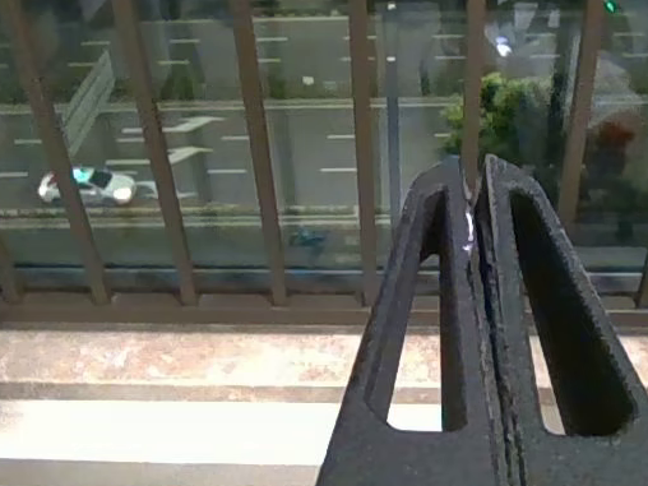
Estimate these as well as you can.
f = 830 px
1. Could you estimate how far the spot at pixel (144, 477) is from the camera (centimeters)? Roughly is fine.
Estimated at 132 cm.
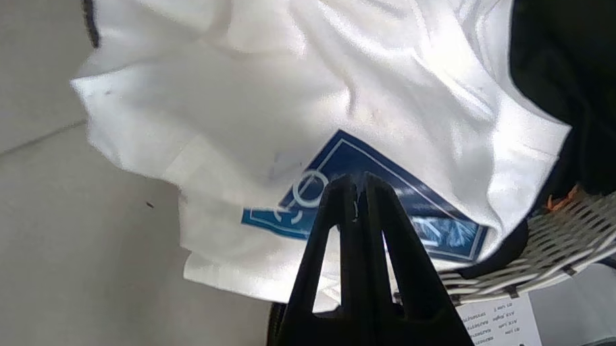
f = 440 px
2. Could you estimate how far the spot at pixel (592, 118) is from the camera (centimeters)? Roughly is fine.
Estimated at 33 cm.
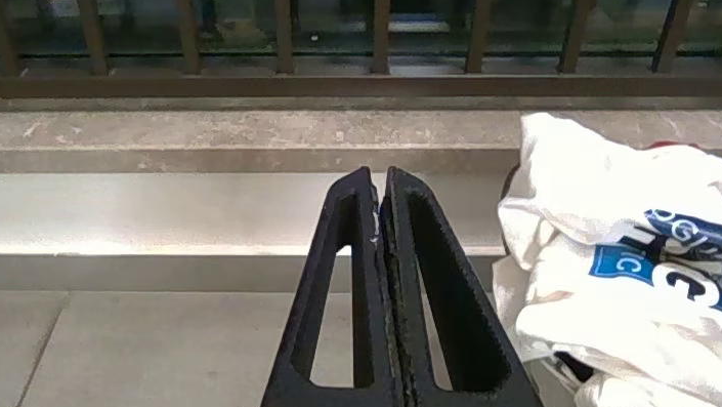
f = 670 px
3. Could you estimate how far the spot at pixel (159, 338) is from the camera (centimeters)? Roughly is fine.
Estimated at 95 cm.
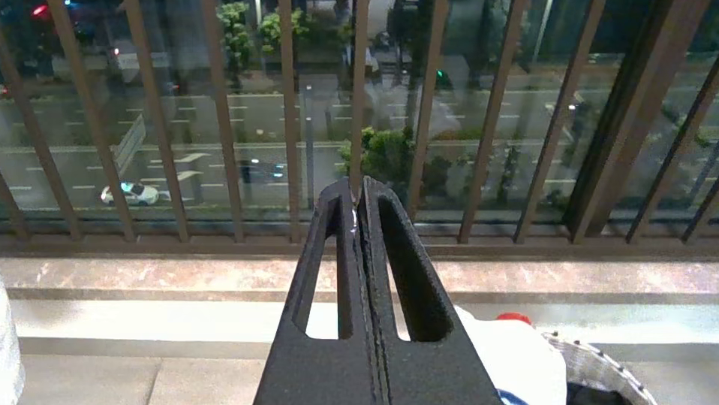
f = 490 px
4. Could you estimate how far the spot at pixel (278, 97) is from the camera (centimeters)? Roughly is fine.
Estimated at 91 cm.
